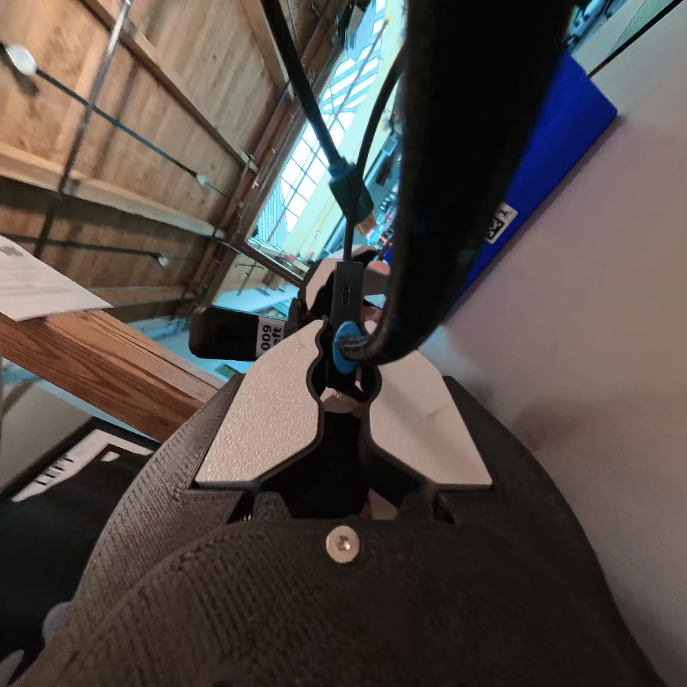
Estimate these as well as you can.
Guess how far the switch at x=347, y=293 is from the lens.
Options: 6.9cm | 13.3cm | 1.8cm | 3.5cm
13.3cm
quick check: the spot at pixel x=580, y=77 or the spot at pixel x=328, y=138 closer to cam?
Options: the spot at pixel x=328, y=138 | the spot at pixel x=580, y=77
the spot at pixel x=328, y=138
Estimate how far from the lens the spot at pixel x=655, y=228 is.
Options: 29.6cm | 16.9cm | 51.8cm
16.9cm
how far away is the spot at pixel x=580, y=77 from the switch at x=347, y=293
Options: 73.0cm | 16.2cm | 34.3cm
34.3cm
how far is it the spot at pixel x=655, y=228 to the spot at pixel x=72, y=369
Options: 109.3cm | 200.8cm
109.3cm
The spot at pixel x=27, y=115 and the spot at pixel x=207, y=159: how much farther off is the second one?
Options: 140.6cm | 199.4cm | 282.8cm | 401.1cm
199.4cm
